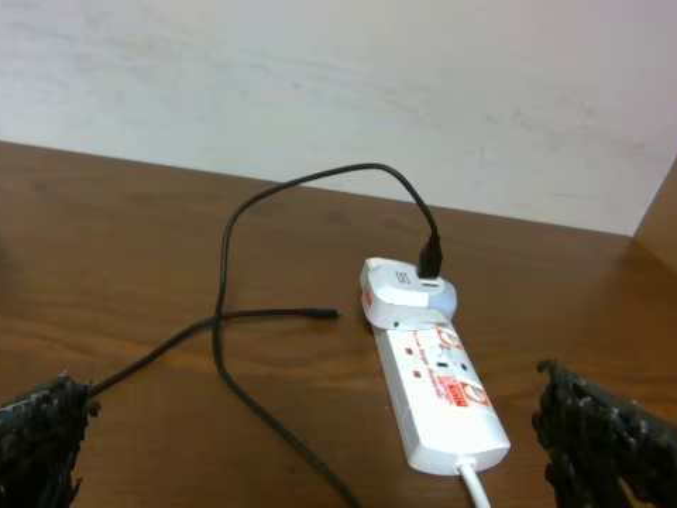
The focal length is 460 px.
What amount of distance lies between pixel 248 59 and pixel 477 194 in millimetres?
356

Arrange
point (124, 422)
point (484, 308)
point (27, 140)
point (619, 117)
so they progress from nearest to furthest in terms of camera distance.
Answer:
1. point (124, 422)
2. point (484, 308)
3. point (27, 140)
4. point (619, 117)

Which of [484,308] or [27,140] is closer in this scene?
[484,308]

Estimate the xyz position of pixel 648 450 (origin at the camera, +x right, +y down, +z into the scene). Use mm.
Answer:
(45, 29, 71)

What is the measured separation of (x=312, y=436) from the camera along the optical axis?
0.286m

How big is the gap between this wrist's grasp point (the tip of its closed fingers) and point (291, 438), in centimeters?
20.1

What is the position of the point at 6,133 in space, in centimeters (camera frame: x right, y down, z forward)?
(-41.8, -15.2, 53.9)

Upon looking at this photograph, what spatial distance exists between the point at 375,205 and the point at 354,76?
0.538ft

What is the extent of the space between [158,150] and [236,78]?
138 mm

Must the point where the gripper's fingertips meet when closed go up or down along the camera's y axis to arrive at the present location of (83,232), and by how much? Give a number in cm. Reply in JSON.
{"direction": "up", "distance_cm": 5.6}

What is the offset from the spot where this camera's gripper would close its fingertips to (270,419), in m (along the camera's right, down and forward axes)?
(-0.035, 0.070, 0.191)

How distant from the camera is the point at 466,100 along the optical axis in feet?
1.940

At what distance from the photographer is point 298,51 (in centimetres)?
53.8

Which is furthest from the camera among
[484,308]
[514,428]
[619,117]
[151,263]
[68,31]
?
[619,117]

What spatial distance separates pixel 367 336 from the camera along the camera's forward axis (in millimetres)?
381

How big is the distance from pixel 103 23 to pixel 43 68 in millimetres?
93

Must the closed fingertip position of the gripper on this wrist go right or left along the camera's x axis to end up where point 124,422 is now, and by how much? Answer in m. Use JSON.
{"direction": "left", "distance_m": 0.120}

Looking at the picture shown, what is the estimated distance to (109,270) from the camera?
0.381m

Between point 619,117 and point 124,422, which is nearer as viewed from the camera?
point 124,422

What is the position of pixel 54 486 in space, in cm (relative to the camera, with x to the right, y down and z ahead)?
(-5.3, 4.3, 8.0)

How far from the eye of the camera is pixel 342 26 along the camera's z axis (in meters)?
0.530

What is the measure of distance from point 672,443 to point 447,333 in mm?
303

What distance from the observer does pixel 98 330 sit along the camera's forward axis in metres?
0.320

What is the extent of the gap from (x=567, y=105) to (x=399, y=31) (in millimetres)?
241

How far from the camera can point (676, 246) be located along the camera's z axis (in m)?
0.645

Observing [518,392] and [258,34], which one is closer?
[518,392]

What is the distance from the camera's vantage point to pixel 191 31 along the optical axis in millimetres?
510
